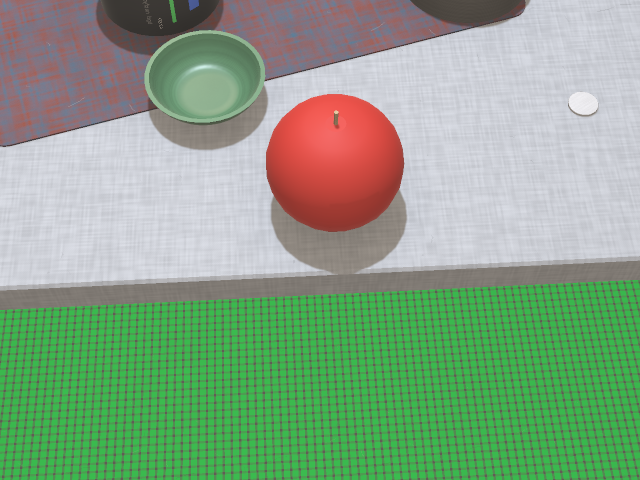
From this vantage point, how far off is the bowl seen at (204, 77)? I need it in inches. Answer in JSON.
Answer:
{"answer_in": 27.3}
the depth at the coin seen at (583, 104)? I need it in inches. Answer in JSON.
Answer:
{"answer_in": 27.1}
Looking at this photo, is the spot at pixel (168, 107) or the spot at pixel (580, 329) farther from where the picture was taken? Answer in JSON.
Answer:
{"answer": "spot at pixel (580, 329)"}
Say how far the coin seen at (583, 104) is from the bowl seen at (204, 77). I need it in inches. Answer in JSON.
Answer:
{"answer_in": 10.1}
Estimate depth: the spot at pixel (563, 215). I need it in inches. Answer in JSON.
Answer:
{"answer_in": 25.3}
